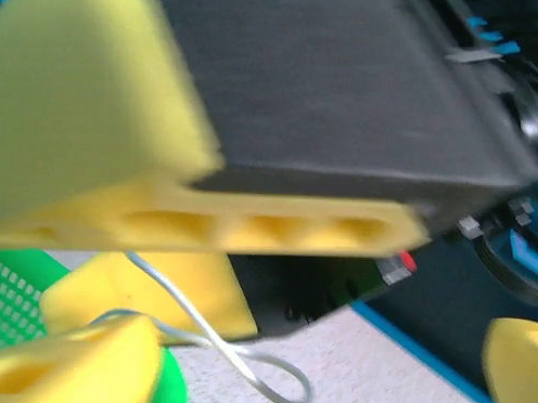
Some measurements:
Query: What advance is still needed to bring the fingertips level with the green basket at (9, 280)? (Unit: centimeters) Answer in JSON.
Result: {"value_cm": 16.0}
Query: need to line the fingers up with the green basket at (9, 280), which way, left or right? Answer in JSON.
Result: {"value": "left"}
